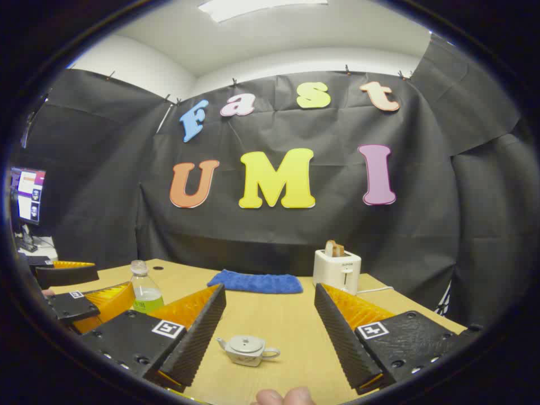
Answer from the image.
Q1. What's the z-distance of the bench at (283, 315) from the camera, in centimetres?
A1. 40.2 cm

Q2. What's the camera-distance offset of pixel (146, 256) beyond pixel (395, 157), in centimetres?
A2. 28.3 cm

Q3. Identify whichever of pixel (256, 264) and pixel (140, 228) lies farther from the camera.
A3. pixel (140, 228)

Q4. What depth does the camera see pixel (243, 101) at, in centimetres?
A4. 99.5 cm

